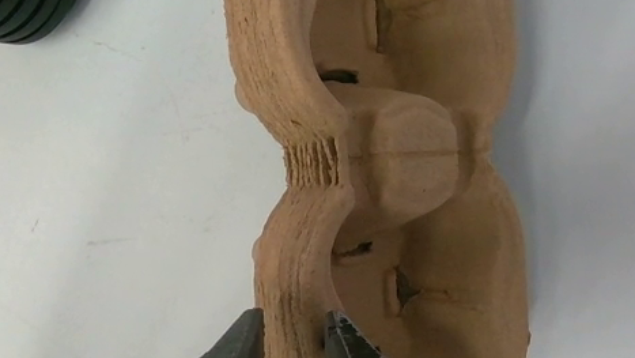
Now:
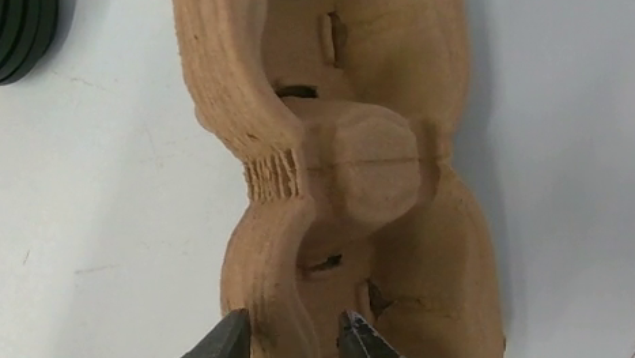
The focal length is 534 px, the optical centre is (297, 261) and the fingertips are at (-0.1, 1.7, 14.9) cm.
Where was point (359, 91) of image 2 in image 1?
[400, 78]
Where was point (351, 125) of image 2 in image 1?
[394, 115]
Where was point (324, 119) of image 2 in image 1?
[367, 107]
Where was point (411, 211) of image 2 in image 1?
[446, 204]
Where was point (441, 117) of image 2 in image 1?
[483, 110]
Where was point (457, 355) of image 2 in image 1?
[480, 348]
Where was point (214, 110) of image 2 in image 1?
[258, 94]
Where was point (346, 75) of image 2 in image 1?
[387, 61]
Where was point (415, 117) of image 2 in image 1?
[456, 108]
